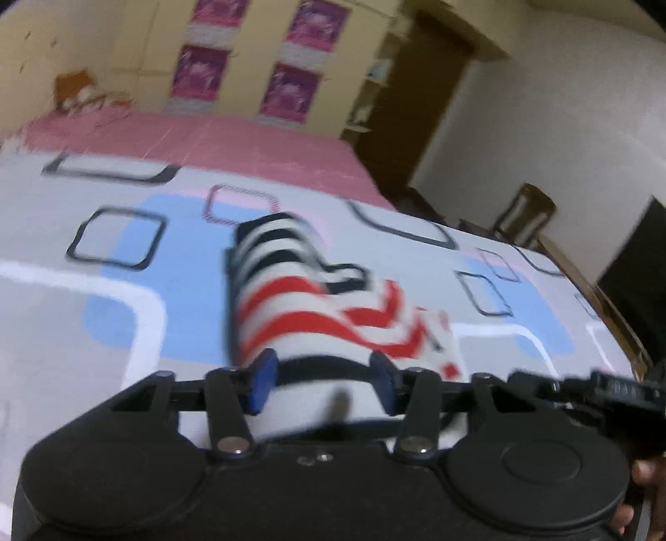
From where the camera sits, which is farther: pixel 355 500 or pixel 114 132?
pixel 114 132

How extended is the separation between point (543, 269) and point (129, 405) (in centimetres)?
98.9

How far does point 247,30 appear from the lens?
1.66m

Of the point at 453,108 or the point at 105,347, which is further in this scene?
the point at 453,108

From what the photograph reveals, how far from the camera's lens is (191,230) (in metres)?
0.34

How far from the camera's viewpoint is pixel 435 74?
253.1cm

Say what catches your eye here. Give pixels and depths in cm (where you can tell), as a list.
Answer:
- striped garment [316, 308]
- bed cover [104, 291]: 22.4 cm

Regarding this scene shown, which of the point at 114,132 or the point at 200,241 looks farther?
the point at 114,132

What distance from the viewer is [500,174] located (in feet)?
7.64

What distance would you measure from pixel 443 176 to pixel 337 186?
2.22 metres

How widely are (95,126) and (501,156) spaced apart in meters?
3.03

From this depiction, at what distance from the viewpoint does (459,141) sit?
9.200ft

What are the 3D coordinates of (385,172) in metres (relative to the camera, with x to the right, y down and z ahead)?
(0.637, -1.225, 3.237)

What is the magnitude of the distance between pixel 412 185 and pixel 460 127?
3.035 ft

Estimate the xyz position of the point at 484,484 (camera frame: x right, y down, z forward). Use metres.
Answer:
(0.030, 0.038, 0.044)

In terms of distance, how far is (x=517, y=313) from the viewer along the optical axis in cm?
49.9

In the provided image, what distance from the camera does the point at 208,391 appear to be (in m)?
0.08

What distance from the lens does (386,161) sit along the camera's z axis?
10.306ft
